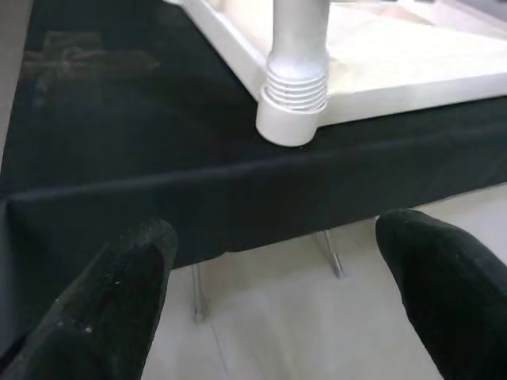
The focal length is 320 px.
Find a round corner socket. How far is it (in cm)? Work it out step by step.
Location: (287, 127)
Edge pixels: (257, 113), (317, 127)
Apparent span = sqrt((317 - 257)**2 + (127 - 113)**2) = 62 px
Physical span ~ 4.9 cm
Distance from the camera = focal length * physical span / apparent span = 320 * 4.9 / 62 = 25.3 cm
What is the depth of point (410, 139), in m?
0.29
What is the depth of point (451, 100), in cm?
33.9
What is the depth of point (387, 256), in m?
0.09
